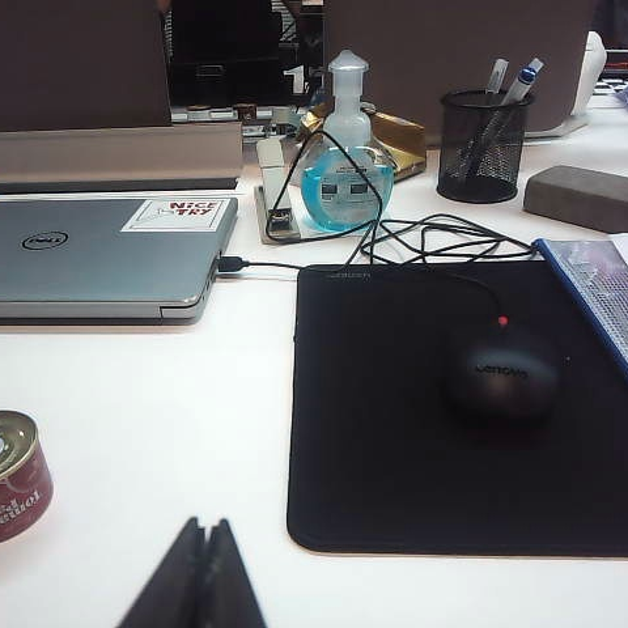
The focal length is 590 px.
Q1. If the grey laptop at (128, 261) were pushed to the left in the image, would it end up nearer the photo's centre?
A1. no

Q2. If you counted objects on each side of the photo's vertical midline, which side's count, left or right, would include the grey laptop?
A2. left

